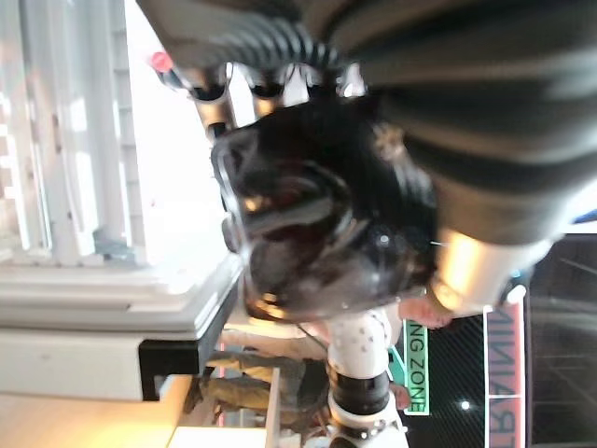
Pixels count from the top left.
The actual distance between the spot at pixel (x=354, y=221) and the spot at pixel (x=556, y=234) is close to 50 mm.
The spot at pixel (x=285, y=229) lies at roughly 93 mm from the camera.
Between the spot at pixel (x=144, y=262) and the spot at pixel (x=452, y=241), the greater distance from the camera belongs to the spot at pixel (x=144, y=262).
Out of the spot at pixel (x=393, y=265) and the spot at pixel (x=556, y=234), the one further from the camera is the spot at pixel (x=393, y=265).
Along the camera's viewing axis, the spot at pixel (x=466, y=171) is 61 mm out.
